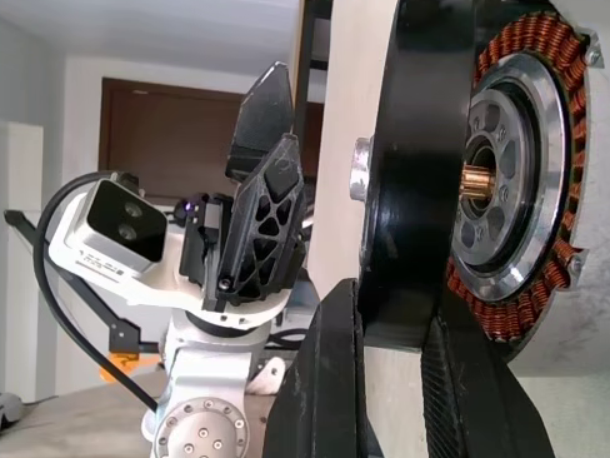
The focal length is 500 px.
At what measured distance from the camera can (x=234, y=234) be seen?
19.3cm

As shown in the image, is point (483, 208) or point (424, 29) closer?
point (424, 29)

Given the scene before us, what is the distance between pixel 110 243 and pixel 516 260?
0.176 metres

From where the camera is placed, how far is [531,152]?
0.336 feet

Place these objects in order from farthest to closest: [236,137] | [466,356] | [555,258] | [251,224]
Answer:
[236,137] → [251,224] → [555,258] → [466,356]

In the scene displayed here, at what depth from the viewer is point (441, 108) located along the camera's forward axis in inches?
2.89

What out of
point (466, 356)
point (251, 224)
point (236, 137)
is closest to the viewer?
point (466, 356)

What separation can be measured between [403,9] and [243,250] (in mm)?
126

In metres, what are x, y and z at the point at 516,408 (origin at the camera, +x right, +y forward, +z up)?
(0.029, 0.065, -0.024)

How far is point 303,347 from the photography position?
0.079 metres

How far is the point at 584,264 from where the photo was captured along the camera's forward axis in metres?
0.083

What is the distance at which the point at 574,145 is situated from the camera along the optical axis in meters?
0.090

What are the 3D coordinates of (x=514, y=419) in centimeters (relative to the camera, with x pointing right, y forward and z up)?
(2.8, 6.4, -2.5)

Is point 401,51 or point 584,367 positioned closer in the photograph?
point 401,51

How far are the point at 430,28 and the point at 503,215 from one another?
0.050 m

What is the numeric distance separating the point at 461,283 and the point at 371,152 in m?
0.066

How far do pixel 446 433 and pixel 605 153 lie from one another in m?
0.054

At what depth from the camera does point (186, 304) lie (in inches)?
9.35

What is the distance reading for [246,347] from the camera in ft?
0.867

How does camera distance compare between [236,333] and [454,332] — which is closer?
[454,332]

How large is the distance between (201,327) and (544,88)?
0.678ft

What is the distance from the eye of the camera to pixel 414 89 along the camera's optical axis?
2.95 inches

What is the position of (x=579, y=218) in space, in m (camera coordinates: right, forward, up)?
(0.047, 0.081, 0.002)
